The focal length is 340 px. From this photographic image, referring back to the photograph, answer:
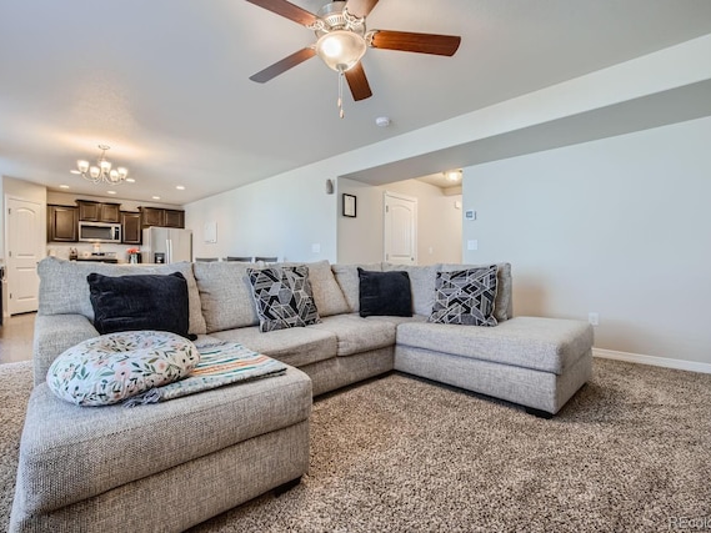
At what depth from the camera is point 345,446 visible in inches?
65.8

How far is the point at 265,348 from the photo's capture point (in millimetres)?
1935

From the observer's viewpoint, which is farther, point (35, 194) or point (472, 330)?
point (35, 194)

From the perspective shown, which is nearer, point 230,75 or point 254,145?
point 230,75

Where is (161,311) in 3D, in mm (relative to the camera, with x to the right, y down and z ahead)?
(-1051, 244, 1833)

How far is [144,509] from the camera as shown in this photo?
99 cm

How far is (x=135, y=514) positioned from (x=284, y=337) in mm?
1190

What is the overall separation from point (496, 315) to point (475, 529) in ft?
5.72

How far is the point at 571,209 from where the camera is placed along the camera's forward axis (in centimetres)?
354

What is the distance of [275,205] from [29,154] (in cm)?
335

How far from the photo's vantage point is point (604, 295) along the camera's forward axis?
339cm

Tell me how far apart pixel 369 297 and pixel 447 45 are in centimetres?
188

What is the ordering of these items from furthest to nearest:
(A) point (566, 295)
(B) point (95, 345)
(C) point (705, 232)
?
(A) point (566, 295) → (C) point (705, 232) → (B) point (95, 345)

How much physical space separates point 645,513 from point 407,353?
59.5 inches

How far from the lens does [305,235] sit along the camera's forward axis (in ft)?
17.4

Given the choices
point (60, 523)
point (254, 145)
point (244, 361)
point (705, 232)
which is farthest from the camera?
point (254, 145)

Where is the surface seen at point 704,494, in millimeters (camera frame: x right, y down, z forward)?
(1349, 886, 1355)

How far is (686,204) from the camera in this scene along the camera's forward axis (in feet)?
9.74

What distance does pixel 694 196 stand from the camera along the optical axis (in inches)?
116

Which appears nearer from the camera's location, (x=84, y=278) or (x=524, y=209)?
(x=84, y=278)

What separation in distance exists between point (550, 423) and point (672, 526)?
0.75m

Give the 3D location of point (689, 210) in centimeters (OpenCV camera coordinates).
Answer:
(282, -48, 296)

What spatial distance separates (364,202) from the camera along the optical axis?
17.2 ft
